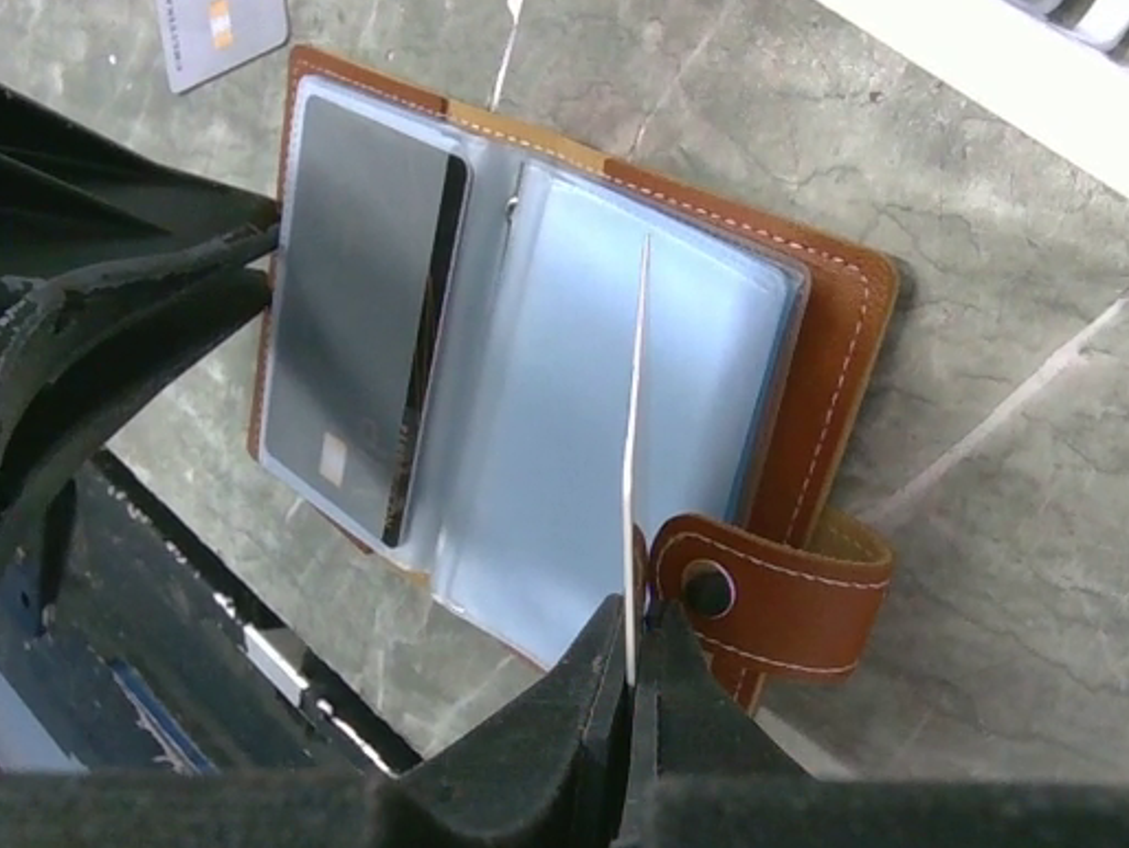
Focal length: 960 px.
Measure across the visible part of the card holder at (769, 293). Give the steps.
True size: about 9.7 cm
Edge pixels: (482, 626), (642, 170)
Size in the image = sqrt((642 - 482)^2 + (626 - 170)^2) = 483 px
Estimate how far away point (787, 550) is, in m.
0.131
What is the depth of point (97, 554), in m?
0.323
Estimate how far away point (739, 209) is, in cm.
15.5
